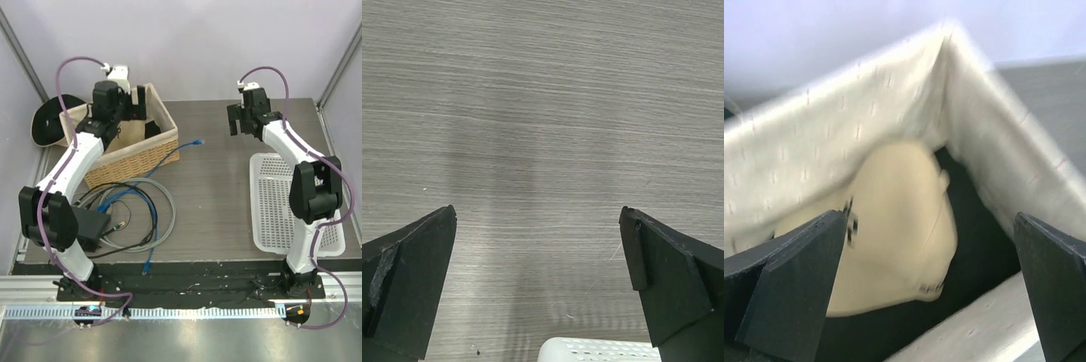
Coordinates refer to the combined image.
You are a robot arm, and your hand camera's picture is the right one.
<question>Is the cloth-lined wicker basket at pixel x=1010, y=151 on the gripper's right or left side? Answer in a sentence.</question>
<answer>Pretty sure it's right.</answer>
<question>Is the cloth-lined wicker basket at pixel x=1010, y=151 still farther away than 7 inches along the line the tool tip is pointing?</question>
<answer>No</answer>
